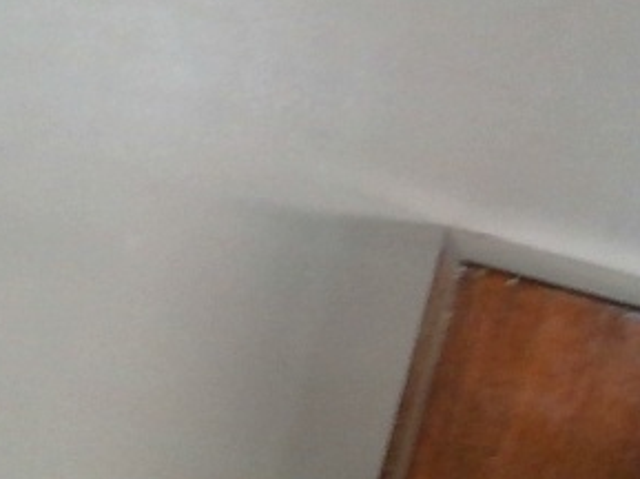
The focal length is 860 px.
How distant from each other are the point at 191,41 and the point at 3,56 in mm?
143

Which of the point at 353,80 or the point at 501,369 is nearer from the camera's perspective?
the point at 501,369

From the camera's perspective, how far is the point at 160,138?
0.622 metres

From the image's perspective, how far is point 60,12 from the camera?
0.622m

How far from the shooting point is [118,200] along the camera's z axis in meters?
0.629

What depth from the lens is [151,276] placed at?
0.631 metres

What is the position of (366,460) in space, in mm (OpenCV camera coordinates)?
(34, 158, 623)

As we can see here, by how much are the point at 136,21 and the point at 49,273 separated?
196mm

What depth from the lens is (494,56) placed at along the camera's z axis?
58.9cm

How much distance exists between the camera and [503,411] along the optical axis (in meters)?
0.396

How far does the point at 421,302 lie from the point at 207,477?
20.4cm

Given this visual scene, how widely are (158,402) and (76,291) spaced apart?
0.334 feet

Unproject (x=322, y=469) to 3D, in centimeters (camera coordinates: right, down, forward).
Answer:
(0.2, 16.5, 62.7)

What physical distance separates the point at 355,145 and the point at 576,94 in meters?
0.157

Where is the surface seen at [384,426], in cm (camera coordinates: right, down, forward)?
(4.6, 13.3, 62.0)

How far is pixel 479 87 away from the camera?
592 millimetres

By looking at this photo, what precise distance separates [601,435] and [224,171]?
0.330 meters

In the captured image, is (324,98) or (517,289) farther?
(324,98)

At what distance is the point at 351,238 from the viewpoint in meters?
0.611

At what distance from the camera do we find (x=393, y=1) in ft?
1.947
